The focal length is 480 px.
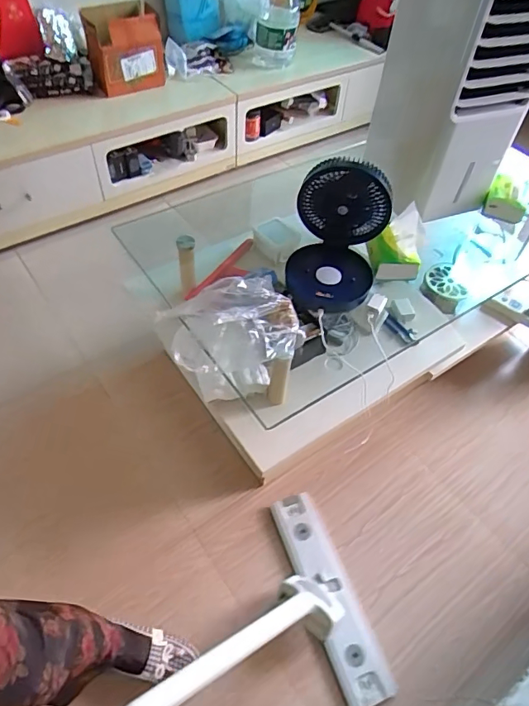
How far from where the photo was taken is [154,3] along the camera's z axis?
222.5cm

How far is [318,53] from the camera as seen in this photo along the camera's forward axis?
233.6cm

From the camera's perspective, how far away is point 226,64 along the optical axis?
2177 mm

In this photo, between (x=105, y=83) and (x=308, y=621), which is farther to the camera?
(x=105, y=83)

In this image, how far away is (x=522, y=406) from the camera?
153.0 cm

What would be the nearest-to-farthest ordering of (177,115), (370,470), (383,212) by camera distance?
(383,212) < (370,470) < (177,115)

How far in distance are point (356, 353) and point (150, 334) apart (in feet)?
2.069

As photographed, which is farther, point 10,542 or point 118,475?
point 118,475

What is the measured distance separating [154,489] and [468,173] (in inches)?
46.33

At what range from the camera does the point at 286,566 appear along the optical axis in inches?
44.75

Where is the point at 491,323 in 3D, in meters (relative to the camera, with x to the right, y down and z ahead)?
(0.687, -0.089, 1.464)

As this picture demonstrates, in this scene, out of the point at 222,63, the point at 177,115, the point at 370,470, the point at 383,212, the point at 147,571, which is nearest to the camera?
the point at 383,212

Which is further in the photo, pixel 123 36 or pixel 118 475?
pixel 123 36

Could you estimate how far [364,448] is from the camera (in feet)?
4.397

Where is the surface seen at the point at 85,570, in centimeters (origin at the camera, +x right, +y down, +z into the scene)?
(-40.6, 49.4, 109.7)

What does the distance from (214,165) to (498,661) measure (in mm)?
2034

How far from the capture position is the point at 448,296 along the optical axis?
144.9cm

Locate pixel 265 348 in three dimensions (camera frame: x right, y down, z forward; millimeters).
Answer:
(2, -9, 926)

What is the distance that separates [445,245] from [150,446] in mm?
1108

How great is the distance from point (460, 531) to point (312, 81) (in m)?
2.080

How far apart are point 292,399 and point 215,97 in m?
1.422

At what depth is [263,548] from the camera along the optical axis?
3.812 feet

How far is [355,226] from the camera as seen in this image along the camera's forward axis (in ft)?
3.361
